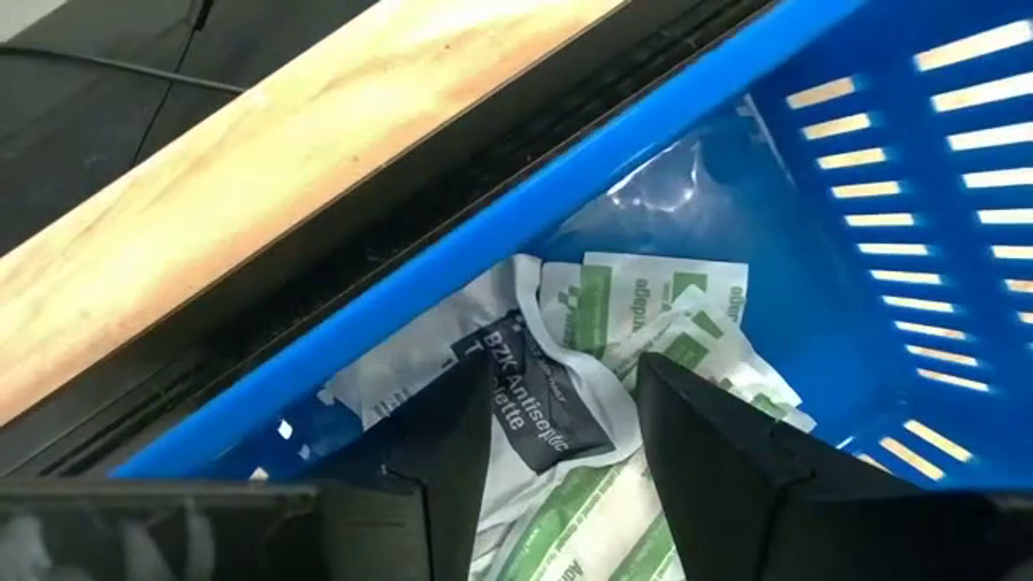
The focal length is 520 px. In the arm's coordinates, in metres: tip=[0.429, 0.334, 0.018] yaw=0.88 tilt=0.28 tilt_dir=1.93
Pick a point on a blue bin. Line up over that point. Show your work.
Blue bin: pixel (904, 242)
Going straight down, the gripper lands at: (568, 385)
Gap right in the image ≈ 0.069 m
Gap up in the image ≈ 0.030 m
Image right, in the arm's axes = (cos(yaw), sin(yaw)) = (cos(0.88), sin(0.88)) = (0.637, 0.771)
Image up, in the arm's axes = (-sin(yaw), cos(yaw)) = (-0.771, 0.637)
Move = gap right × image right + gap up × image up = 0.069 × (0.637, 0.771) + 0.030 × (-0.771, 0.637) = (0.021, 0.072) m
Target = tip + move = (0.429, 0.334) + (0.021, 0.072) = (0.450, 0.406) m
Length of the move = √(0.021² + 0.072²) = 0.075 m
Lined up before moving (within 0.02 m)? 0.075 ≥ 0.02, so no
